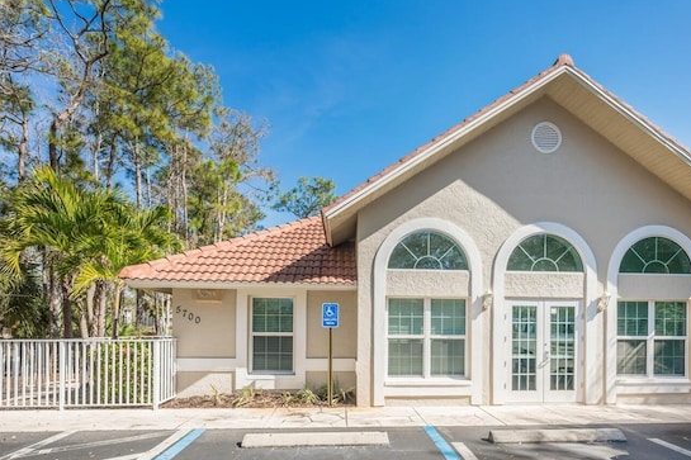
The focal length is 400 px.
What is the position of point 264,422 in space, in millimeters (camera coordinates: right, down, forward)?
(-1577, 3777, 7806)

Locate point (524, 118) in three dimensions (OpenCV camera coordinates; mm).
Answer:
(4163, -2582, 9228)

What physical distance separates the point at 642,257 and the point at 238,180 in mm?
19041

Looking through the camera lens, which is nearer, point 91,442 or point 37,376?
point 91,442

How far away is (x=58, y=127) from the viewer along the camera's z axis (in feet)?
48.0

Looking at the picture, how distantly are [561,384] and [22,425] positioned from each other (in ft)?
36.8

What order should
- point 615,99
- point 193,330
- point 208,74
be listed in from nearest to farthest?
point 615,99
point 193,330
point 208,74

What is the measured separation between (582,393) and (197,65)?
2179cm

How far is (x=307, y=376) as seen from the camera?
9671 mm

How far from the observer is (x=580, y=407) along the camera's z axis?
28.6 ft

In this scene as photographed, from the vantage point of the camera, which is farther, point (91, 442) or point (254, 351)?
point (254, 351)

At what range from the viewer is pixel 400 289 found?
9.03 m

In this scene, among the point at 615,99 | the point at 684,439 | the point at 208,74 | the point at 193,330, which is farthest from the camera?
the point at 208,74

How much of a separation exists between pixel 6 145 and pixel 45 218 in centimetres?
736

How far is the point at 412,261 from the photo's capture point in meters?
9.16

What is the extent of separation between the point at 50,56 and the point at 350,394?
13.1 metres

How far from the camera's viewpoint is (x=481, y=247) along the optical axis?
9.09 metres

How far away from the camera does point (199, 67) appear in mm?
21572

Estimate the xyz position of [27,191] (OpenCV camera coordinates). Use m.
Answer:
(-7.63, -0.90, 10.06)

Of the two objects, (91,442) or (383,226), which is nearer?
(91,442)

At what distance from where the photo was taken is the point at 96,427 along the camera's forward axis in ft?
25.0

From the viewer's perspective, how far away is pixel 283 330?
9.96 meters

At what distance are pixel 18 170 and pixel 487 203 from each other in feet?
51.5
